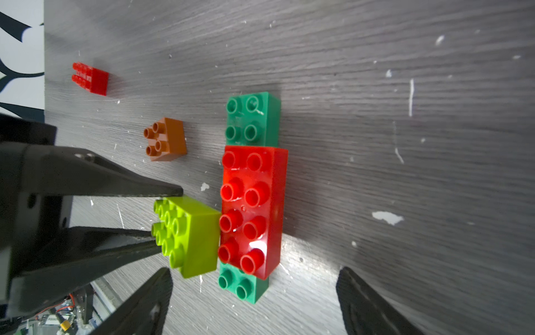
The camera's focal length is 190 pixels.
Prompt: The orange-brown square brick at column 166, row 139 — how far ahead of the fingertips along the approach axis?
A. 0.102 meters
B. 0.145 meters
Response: A

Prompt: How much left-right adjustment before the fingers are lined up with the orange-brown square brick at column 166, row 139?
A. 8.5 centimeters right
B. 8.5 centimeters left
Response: B

